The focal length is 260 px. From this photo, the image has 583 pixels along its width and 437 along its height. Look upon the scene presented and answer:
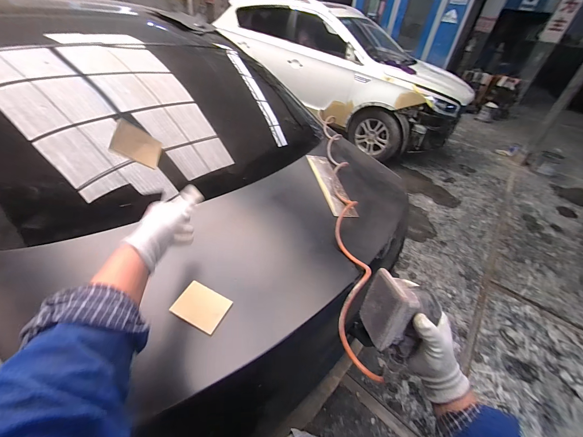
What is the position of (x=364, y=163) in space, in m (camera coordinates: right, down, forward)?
(0.315, -0.235, 1.108)

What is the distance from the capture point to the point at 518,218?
7.011ft

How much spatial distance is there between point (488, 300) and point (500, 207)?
0.859 metres

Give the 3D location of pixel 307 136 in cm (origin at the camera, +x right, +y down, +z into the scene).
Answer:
(8.4, -42.1, 132.5)

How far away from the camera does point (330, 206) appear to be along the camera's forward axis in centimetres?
80.9

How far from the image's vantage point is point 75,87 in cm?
205.1

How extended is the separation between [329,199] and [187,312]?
520 mm

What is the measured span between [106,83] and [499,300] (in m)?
3.601

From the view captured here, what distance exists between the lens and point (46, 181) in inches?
48.99

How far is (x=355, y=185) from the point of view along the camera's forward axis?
97.1cm

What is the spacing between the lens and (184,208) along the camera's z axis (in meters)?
0.438

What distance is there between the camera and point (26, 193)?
1135 mm

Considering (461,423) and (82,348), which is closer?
(82,348)

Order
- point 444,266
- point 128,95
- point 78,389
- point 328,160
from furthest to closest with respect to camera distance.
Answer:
point 128,95 > point 444,266 > point 328,160 > point 78,389

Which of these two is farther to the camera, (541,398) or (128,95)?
(128,95)

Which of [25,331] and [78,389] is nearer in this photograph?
[78,389]

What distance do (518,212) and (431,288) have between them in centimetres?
106.4

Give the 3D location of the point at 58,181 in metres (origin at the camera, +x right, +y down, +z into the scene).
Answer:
(-1.156, -0.186, 1.285)

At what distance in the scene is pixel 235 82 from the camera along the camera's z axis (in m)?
2.453

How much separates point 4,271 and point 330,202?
0.786 metres

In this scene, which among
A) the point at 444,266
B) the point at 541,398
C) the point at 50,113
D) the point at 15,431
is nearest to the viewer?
the point at 15,431

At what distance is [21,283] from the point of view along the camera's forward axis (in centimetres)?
53.9

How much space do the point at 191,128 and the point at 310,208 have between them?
6.409 ft
